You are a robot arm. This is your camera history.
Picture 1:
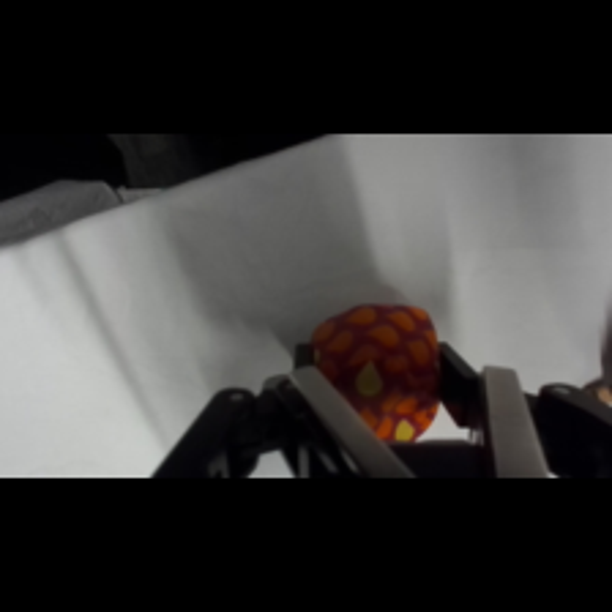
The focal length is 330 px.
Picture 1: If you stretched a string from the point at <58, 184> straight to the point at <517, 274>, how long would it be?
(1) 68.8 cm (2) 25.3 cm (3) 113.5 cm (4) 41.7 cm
(1)
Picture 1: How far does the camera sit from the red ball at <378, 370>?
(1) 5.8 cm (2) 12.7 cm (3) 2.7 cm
(2)
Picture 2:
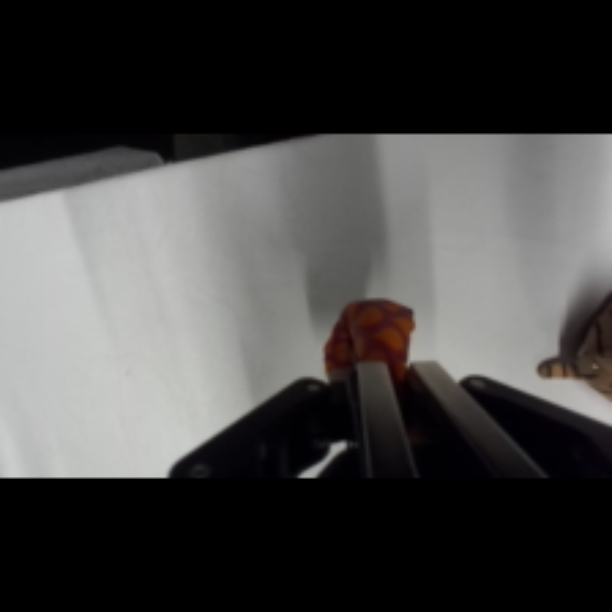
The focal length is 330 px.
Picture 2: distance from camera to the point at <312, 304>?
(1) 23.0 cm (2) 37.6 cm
(1)
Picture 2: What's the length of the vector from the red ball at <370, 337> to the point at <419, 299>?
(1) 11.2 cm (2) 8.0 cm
(1)
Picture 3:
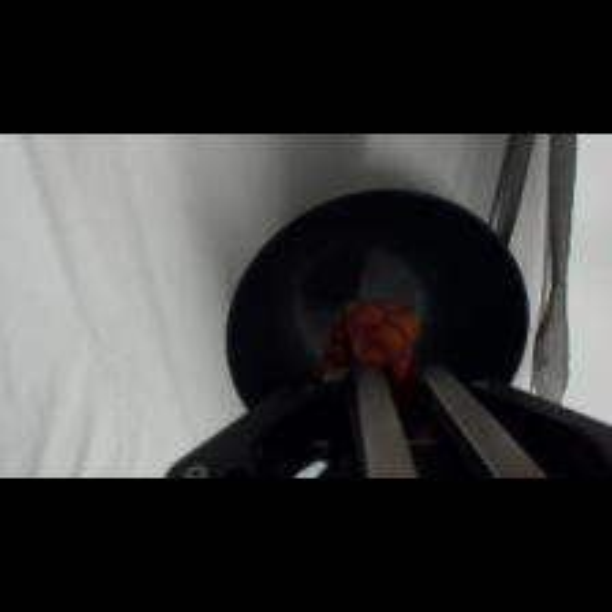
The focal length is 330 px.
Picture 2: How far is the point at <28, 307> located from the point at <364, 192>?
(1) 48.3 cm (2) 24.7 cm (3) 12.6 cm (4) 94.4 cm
(2)
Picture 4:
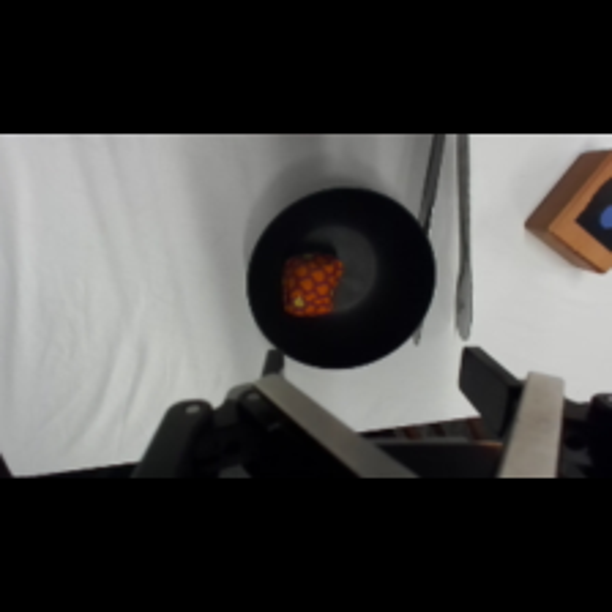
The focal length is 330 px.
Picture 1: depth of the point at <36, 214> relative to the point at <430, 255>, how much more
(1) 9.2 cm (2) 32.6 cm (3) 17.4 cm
(2)
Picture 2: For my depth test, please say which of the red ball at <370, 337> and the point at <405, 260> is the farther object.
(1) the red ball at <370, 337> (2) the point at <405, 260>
(2)
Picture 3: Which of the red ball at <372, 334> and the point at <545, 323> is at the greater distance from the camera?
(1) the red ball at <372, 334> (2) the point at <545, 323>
(2)
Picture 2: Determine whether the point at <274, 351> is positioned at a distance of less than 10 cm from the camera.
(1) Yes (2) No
(2)
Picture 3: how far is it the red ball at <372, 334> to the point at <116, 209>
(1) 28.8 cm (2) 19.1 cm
(2)
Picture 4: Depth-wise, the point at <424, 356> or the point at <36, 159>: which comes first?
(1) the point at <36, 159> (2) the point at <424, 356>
(1)
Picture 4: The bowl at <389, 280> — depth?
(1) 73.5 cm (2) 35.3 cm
(2)
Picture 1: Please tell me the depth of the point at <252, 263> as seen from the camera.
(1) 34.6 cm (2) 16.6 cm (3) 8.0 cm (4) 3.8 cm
(2)
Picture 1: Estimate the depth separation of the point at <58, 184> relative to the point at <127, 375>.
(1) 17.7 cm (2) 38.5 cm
(2)
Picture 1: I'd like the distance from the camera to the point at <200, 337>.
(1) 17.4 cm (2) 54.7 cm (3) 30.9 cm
(1)
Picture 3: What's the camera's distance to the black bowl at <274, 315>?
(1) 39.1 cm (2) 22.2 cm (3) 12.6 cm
(2)
